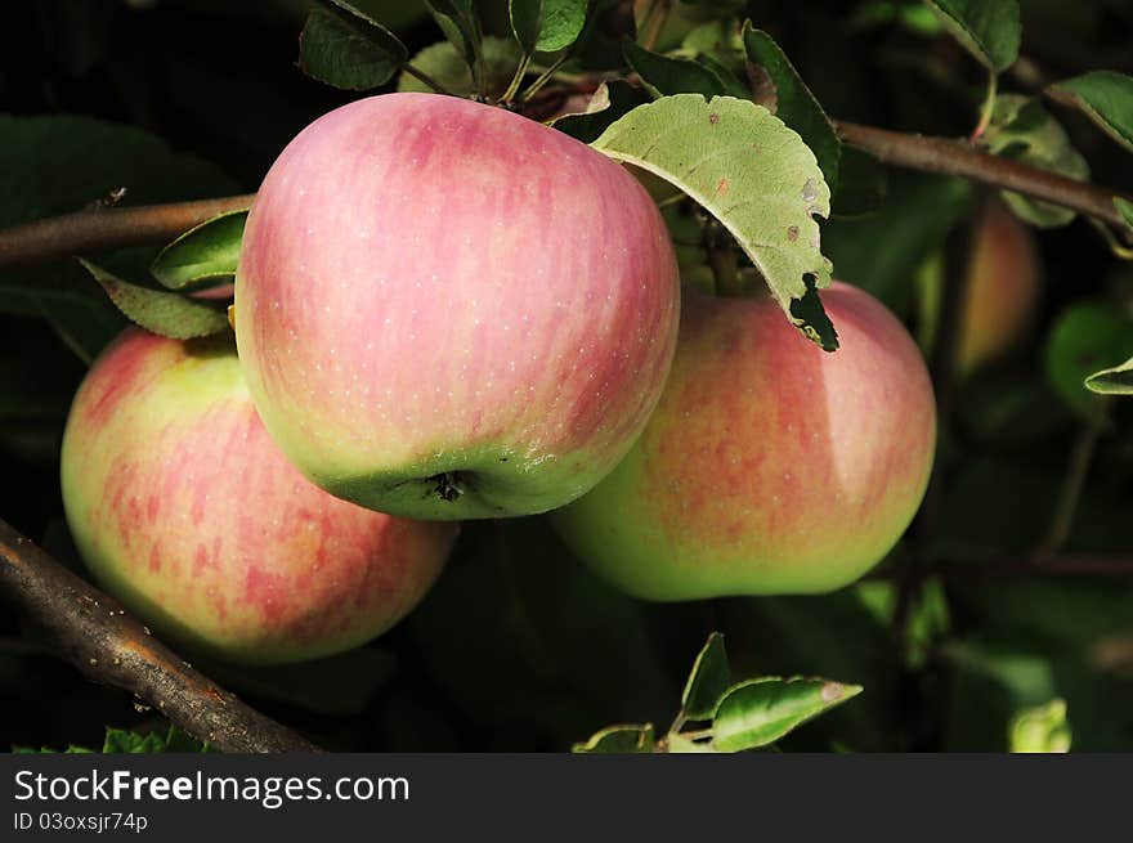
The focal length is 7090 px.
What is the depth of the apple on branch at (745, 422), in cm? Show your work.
Edge pixels: (556, 514), (916, 514)
Physical size ≈ 6.1 cm
Size in pixels = 916 - 556 = 360 px
Distance from the camera = focal length × physical size / size in pixels = 7090 × 6.1 / 360 = 120.1 cm
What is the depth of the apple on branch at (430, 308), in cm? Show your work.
Edge pixels: (235, 300), (681, 300)
Physical size ≈ 7.2 cm
Size in pixels = 681 - 235 = 446 px
Distance from the camera = focal length × physical size / size in pixels = 7090 × 7.2 / 446 = 114.5 cm
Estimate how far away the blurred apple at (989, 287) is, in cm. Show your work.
Edge pixels: (1033, 237), (931, 348)
Physical size ≈ 3.7 cm
Size in pixels = √((1033 - 931)² + (348 - 237)²) = 151 px
Distance from the camera = focal length × physical size / size in pixels = 7090 × 3.7 / 151 = 173.7 cm
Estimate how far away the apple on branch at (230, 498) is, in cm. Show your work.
Edge pixels: (86, 373), (397, 624)
Physical size ≈ 6.7 cm
Size in pixels = √((397 - 86)² + (624 - 373)²) = 400 px
Distance from the camera = focal length × physical size / size in pixels = 7090 × 6.7 / 400 = 118.8 cm
